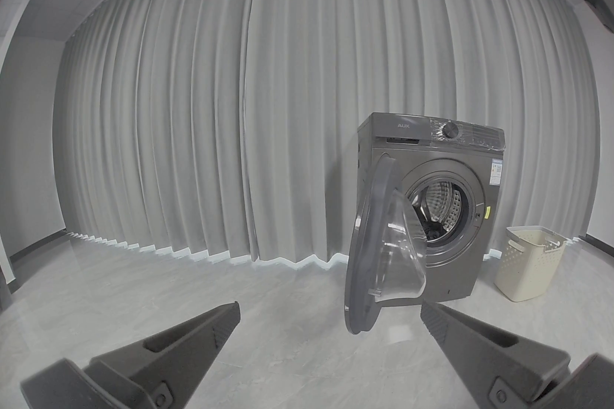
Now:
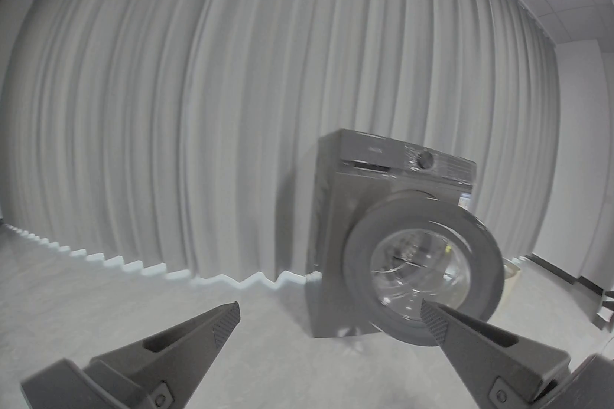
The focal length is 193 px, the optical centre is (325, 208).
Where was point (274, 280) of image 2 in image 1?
[327, 260]
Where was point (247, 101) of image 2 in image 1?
[292, 104]
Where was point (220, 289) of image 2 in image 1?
[277, 269]
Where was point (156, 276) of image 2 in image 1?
[221, 261]
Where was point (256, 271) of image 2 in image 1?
[310, 253]
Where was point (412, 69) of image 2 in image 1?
[434, 54]
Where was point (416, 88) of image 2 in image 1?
[441, 71]
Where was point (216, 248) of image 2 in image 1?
[274, 232]
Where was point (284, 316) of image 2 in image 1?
[335, 290]
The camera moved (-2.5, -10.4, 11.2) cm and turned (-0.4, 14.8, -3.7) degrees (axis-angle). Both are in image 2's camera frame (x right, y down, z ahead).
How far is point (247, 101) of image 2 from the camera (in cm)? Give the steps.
Match in image 1: (292, 104)
Lens distortion: too large to triangulate
Depth by eye ≈ 77.4 cm
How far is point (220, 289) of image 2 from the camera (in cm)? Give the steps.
Match in image 1: (277, 269)
Lens distortion: too large to triangulate
Depth by eye ≈ 96.0 cm
